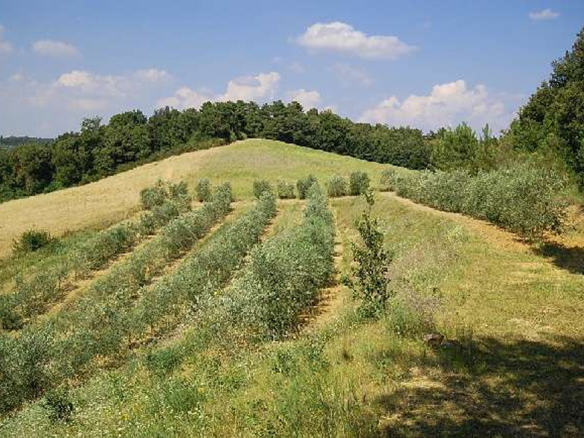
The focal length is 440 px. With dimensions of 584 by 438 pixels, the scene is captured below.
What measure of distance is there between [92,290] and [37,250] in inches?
813

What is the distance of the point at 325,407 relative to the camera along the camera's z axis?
8.73 metres

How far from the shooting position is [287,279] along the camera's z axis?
72.7 ft

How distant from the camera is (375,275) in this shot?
51.7 ft

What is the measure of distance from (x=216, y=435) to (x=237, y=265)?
2565 centimetres

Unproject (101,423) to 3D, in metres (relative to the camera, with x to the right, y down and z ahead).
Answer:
(-4.45, 4.77, 10.30)

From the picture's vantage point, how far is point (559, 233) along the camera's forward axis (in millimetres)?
27711

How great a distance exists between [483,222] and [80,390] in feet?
103

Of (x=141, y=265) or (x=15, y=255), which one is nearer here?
(x=141, y=265)

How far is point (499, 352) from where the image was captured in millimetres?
12112

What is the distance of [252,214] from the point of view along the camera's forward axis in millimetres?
50904

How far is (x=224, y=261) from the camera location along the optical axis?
33685mm

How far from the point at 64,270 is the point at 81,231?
17.7 m

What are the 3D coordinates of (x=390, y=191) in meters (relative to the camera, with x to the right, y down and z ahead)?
(15.47, -4.31, 69.63)

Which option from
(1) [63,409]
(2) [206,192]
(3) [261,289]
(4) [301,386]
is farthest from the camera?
(2) [206,192]

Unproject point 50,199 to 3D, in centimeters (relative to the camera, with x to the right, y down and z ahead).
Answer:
(-4168, -339, 7617)

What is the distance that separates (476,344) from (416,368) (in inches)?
100

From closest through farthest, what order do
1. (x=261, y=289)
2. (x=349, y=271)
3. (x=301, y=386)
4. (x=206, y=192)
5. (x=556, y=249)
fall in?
1. (x=301, y=386)
2. (x=261, y=289)
3. (x=556, y=249)
4. (x=349, y=271)
5. (x=206, y=192)

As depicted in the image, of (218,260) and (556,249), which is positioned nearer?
(556,249)

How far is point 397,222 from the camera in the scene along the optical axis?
142ft

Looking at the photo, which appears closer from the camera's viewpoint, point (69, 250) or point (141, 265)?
point (141, 265)

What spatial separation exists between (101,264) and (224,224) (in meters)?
16.0

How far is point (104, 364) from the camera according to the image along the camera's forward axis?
76.8 ft
